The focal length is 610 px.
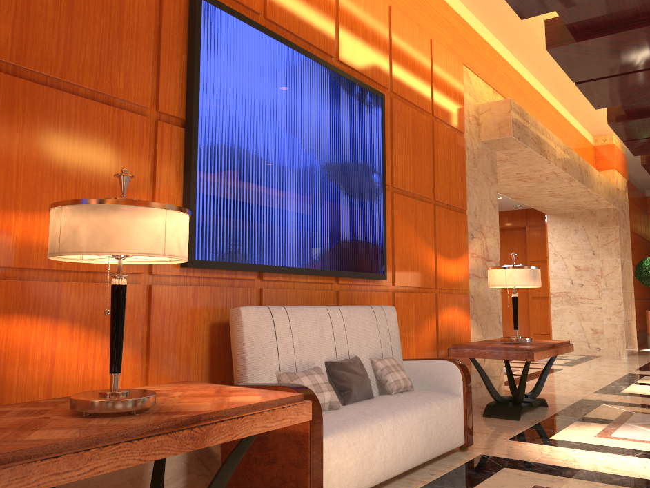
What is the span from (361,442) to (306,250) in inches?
50.8

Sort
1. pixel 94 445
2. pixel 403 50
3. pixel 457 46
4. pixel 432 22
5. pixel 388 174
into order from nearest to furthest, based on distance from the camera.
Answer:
pixel 94 445, pixel 388 174, pixel 403 50, pixel 432 22, pixel 457 46

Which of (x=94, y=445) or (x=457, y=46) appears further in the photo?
(x=457, y=46)

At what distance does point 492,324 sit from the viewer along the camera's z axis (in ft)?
22.1

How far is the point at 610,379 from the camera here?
780cm

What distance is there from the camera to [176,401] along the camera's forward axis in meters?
2.22

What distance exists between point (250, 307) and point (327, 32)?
217 cm

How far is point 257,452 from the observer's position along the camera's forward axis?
2.78 m

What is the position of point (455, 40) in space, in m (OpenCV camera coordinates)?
(1.36, -2.11, 6.29)

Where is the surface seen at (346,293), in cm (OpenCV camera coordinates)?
(15, 34, 427)

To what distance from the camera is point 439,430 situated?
142 inches

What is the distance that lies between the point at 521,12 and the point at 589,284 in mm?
8157

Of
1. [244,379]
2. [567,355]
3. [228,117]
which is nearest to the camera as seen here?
[244,379]

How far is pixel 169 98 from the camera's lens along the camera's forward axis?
3031 millimetres

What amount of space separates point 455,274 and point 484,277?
0.91 meters

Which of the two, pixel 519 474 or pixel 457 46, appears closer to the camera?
pixel 519 474

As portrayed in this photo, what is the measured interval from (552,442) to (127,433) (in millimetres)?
3430

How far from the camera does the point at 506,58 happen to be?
7.71 m

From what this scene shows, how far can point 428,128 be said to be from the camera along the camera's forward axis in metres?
5.55

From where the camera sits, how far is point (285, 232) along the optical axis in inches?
144

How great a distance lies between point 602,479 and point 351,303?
6.03 ft

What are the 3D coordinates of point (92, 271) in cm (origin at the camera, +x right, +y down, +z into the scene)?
(-101, 12, 266)

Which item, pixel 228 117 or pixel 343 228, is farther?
pixel 343 228
